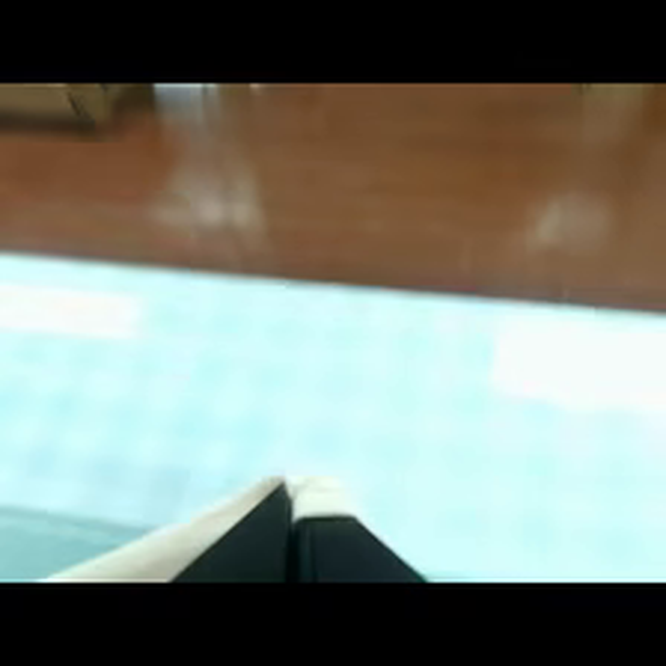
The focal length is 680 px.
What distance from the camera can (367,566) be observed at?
5.44 inches

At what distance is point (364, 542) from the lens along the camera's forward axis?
0.483ft

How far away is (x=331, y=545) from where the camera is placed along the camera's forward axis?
0.15 metres
